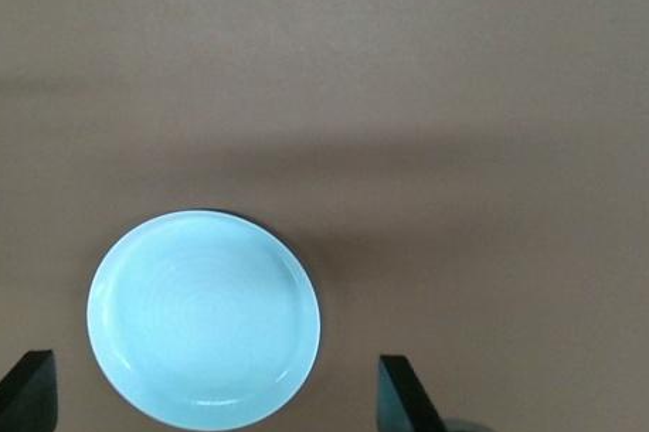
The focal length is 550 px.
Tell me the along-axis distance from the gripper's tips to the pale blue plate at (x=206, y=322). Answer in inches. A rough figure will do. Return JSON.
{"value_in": 11}
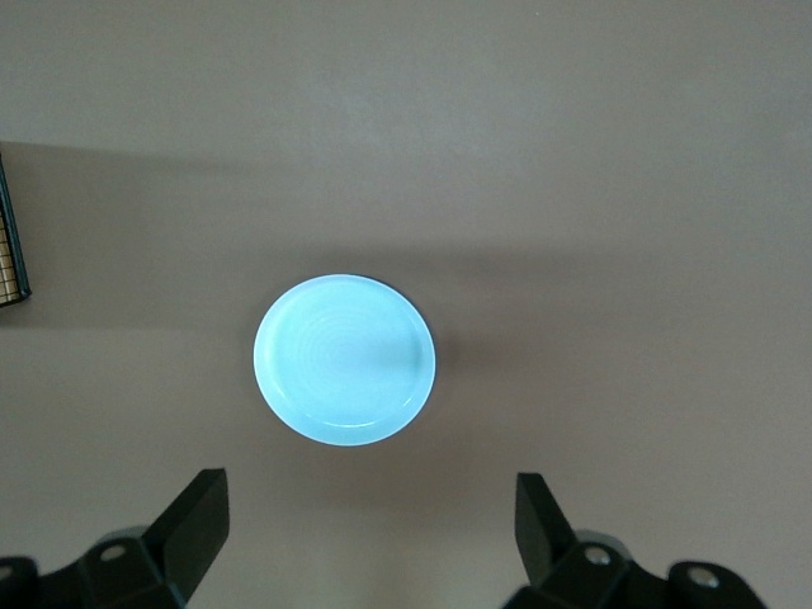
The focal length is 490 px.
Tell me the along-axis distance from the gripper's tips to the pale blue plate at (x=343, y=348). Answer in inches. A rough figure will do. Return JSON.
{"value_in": 14}
